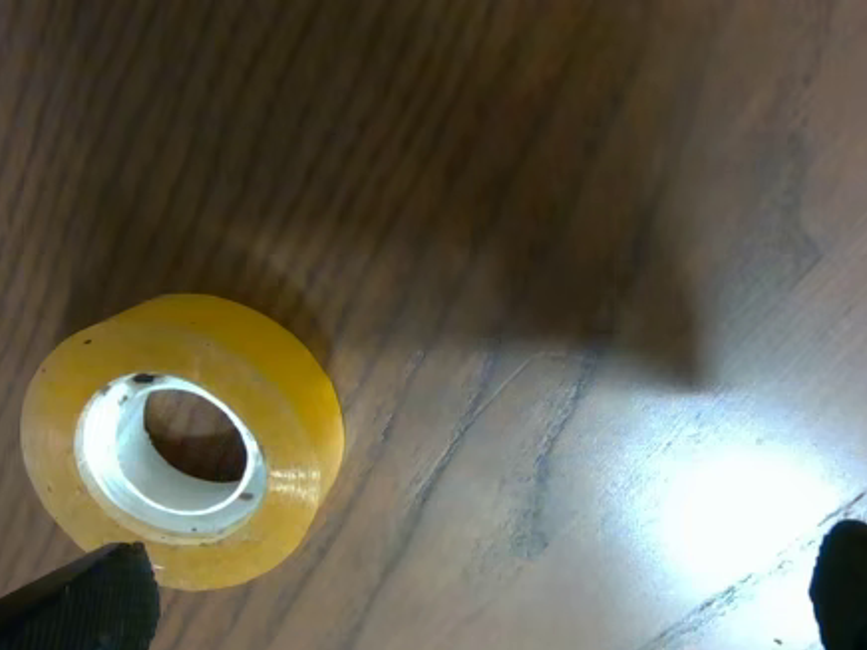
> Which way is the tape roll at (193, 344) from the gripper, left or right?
Looks like left.
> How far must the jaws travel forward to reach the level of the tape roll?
2.7cm.
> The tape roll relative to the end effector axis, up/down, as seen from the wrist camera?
Approximately 2.8cm up.
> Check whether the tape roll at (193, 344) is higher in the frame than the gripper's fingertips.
Yes.
